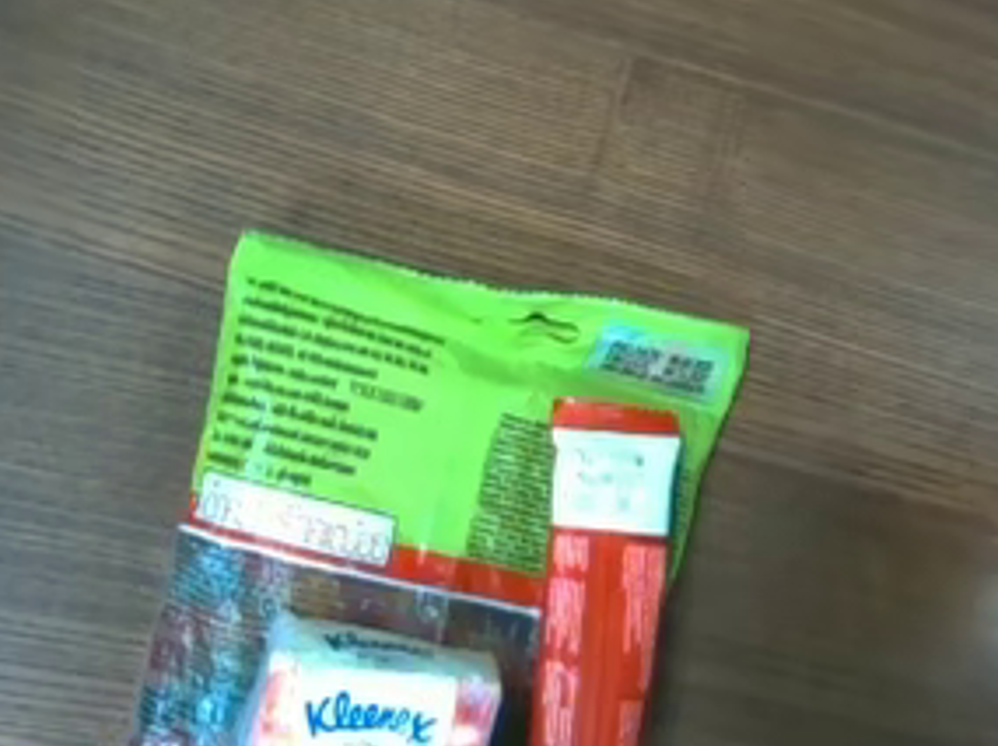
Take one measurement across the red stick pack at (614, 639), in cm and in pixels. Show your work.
True size ≈ 2.7 cm
Edges: (545, 634), (653, 643)
Apparent size = √((653 - 545)² + (643 - 634)²) = 108 px
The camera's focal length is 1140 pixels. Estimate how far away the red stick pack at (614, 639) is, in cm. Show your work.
Distance from the camera = focal length × true size / apparent size = 1140 × 2.7 / 108 = 28.5 cm
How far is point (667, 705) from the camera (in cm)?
31.7
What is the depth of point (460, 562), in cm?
28.4
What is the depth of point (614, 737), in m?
0.276
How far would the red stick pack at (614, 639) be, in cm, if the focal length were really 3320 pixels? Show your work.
Distance from the camera = focal length × true size / apparent size = 3320 × 2.7 / 108 = 83.0 cm
